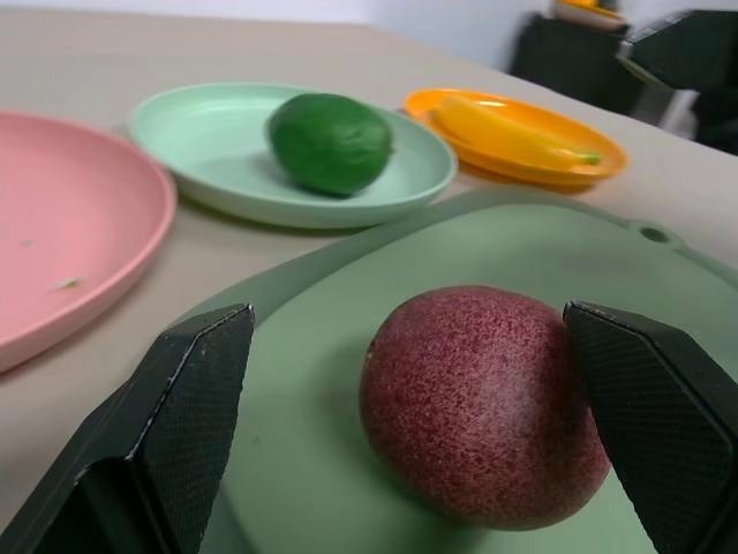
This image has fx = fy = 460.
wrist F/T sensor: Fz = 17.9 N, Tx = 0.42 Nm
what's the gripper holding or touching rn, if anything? a speckled dark red, fruit-like object
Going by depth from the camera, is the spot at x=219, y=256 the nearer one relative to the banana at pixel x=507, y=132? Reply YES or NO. YES
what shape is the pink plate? It looks round, with a raised rim.
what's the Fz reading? Fz reads 17.9 N.
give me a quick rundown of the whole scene A black two-jaw gripper is over a green board or mat on a light tabletop, with a speckled dark red, fruit-like object between its jaws. Behind it are a pink plate, a mint green plate with a green fruit-like item, and an orange plate with a yellow banana-like item. Some dark, blurry items are in the background at upper right.
